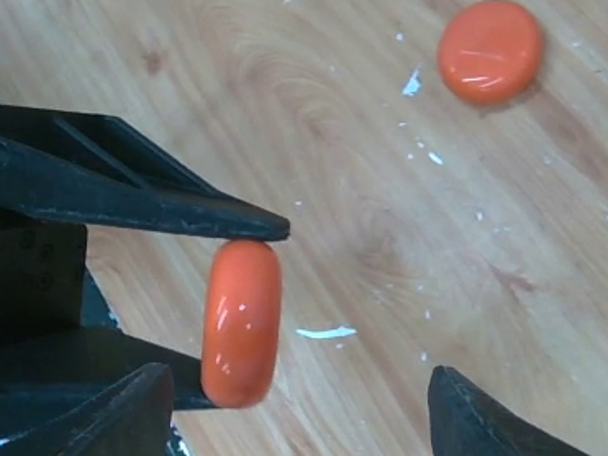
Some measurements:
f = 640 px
Would the orange disc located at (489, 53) be on the left or right hand side of a person looking over the camera's shoulder?
right
To get the orange disc more centred, should the arm rotate the camera a bit left?
no
